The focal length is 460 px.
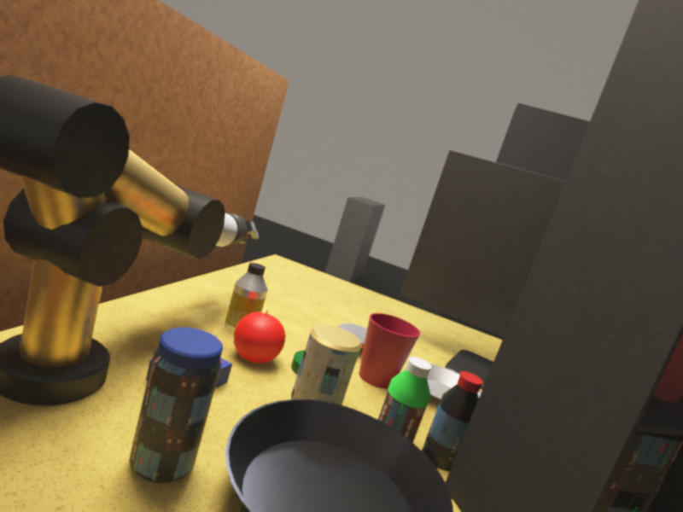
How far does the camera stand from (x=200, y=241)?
65.8cm

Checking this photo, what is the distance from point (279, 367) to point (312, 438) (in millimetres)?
184

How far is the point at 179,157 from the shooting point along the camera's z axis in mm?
1007

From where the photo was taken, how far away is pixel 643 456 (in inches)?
19.13

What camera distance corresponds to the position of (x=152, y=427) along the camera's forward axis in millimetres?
428

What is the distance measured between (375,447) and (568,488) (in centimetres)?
22.6

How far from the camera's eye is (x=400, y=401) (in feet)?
1.94

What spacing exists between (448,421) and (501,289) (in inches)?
16.76

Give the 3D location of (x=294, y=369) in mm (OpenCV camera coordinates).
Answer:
(-74, 181, 737)

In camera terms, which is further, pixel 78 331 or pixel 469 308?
pixel 469 308

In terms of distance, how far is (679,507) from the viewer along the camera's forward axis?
0.56 m

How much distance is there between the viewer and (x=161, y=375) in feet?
1.37

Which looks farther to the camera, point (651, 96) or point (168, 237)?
point (168, 237)

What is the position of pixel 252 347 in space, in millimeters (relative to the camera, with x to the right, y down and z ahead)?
(-134, 138, 696)

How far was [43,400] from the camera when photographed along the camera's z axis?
0.49 metres

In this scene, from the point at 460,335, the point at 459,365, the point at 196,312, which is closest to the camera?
the point at 196,312

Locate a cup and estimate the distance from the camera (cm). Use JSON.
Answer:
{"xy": [386, 348], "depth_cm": 75.1}

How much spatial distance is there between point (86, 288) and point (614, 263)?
0.53 meters

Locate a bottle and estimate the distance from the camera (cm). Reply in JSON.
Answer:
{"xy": [452, 421], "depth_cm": 59.3}

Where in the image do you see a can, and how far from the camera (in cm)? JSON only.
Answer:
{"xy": [326, 364], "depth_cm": 61.3}

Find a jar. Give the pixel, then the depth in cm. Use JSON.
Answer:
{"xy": [176, 404], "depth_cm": 42.1}
